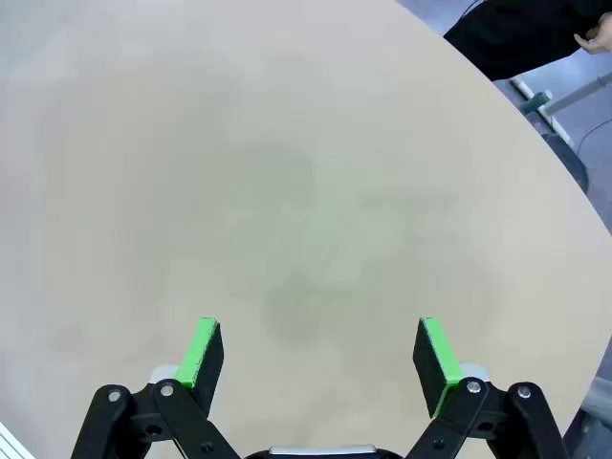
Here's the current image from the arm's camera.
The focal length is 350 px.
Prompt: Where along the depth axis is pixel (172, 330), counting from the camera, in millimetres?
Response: 239 millimetres

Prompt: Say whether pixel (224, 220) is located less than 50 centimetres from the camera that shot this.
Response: yep

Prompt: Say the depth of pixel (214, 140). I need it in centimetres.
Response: 26.1 centimetres

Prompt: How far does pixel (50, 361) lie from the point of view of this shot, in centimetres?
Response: 21.5 centimetres

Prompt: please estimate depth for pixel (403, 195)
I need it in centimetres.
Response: 28.4 centimetres

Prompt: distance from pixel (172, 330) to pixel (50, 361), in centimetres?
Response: 11.9 centimetres

